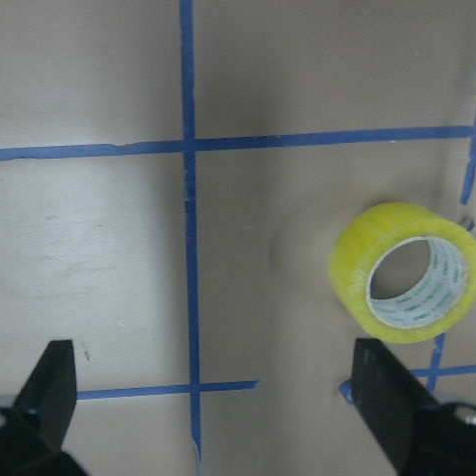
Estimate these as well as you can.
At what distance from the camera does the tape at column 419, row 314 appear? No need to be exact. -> 40cm.
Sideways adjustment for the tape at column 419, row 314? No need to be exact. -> Right by 19cm.
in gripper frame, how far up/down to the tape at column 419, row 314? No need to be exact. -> Down by 8cm.
